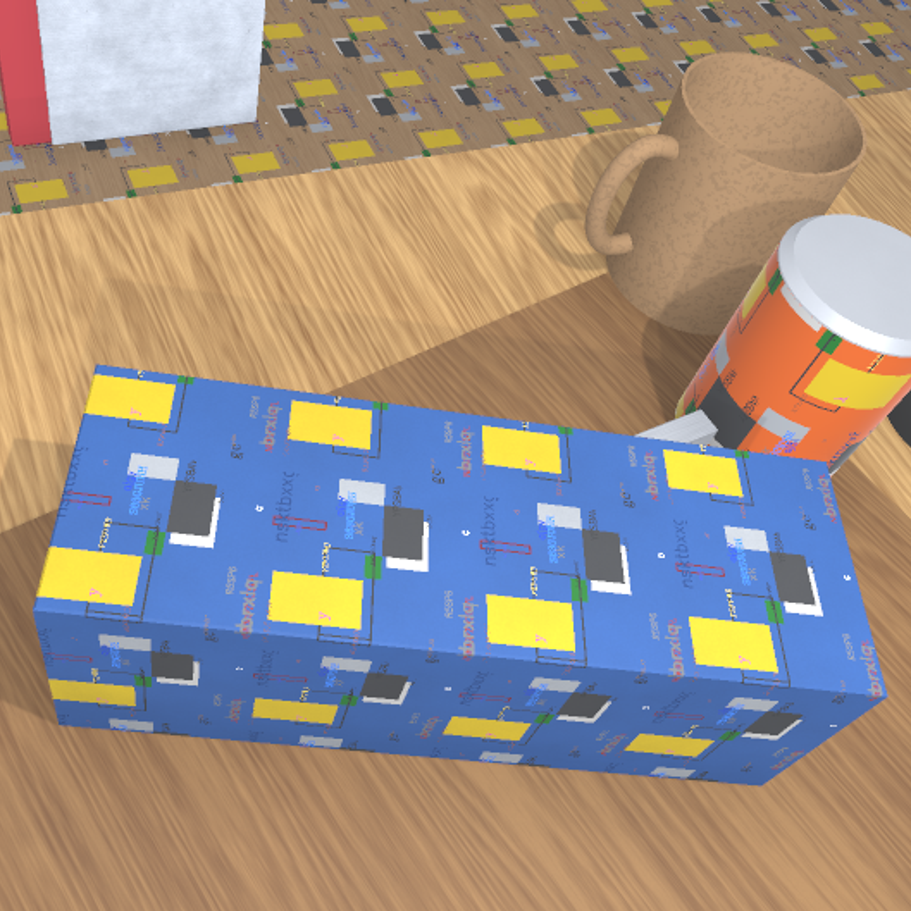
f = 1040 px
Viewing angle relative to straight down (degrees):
38
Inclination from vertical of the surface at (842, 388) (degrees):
0
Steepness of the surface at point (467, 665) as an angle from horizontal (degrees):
90
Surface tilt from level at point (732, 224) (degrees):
90
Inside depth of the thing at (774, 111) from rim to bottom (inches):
3.8
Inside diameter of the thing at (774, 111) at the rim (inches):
3.3
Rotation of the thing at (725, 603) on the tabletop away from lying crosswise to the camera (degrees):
0
